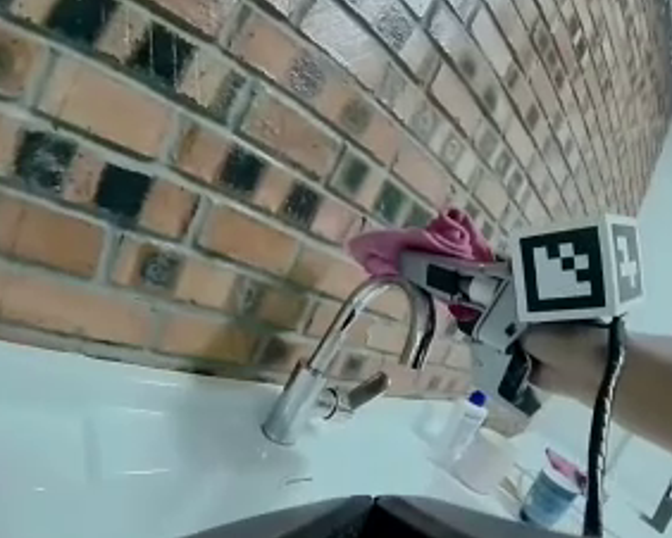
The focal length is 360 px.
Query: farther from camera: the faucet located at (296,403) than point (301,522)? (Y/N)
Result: Y.
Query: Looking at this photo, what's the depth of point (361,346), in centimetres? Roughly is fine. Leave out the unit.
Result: 56
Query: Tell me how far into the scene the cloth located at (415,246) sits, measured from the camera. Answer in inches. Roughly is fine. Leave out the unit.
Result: 13
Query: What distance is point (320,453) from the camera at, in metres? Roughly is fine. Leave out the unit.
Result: 0.44
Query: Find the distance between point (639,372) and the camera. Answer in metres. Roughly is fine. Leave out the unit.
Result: 0.19
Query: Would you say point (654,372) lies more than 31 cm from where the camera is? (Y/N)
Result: N.
